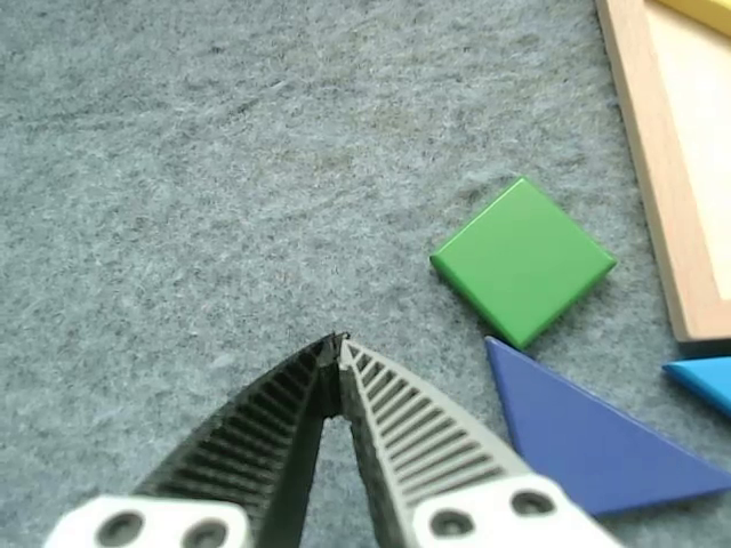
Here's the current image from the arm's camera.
1. Determine whether the green square is narrower than 3 in.
yes
